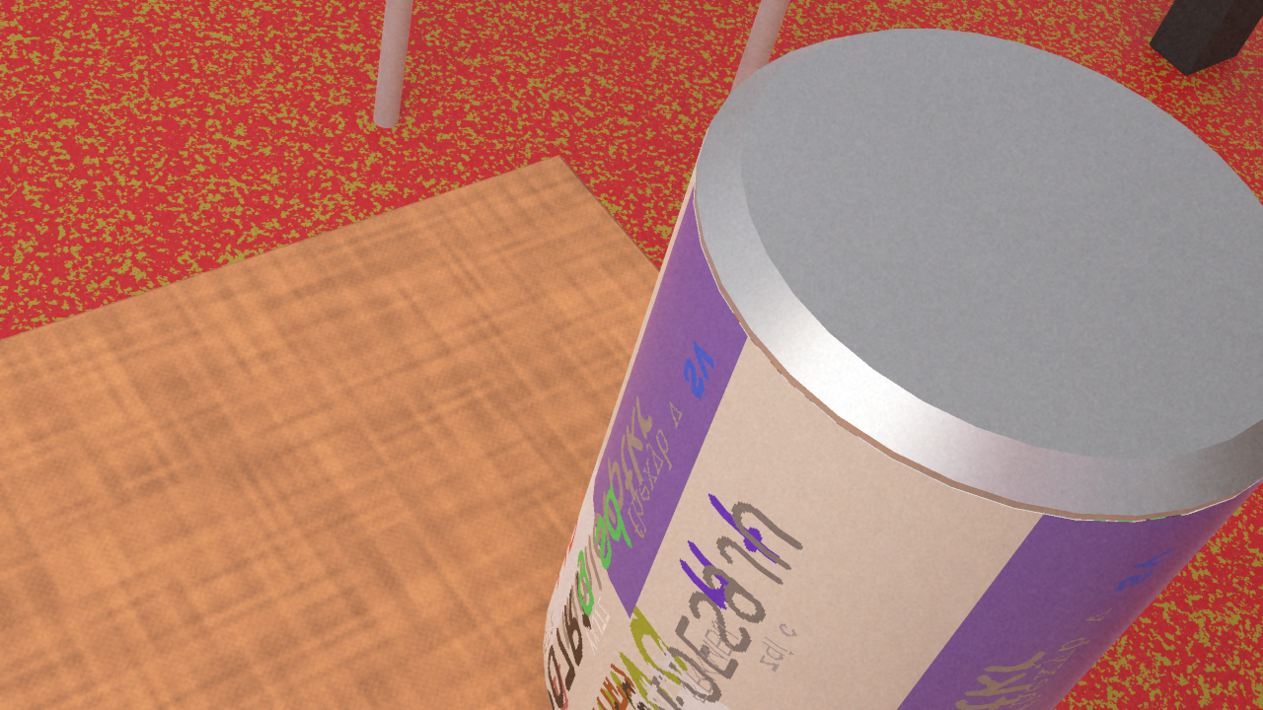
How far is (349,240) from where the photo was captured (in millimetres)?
293

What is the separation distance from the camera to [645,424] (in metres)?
0.18

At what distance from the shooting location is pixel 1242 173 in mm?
1975

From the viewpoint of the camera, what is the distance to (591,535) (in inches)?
8.18

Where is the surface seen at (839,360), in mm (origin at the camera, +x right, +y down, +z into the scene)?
(21, 1, 149)

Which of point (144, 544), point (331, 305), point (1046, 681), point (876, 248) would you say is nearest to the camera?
point (876, 248)

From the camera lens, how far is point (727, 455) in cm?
16.5

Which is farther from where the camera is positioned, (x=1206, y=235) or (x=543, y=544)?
(x=543, y=544)

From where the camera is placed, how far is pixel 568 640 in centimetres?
22.1

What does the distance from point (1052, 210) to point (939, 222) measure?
0.049 feet

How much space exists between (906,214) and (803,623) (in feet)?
0.16

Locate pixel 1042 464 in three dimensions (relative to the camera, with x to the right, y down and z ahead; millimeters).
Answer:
(40, 11, 146)

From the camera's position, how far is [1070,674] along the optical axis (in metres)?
0.18

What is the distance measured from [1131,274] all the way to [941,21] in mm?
1974

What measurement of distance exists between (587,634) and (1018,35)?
199.2 cm

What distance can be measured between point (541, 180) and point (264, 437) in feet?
0.29

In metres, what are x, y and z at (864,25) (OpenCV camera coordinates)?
(0.313, -0.442, 2.007)

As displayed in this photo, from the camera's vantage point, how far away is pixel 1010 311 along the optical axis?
0.16 meters

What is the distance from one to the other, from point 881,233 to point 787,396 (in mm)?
22

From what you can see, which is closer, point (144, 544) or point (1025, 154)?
point (1025, 154)

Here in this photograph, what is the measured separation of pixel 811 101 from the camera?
0.567 feet

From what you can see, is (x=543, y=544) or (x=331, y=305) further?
(x=331, y=305)

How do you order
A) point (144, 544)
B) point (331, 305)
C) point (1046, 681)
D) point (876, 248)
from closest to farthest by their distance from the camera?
point (876, 248) → point (1046, 681) → point (144, 544) → point (331, 305)
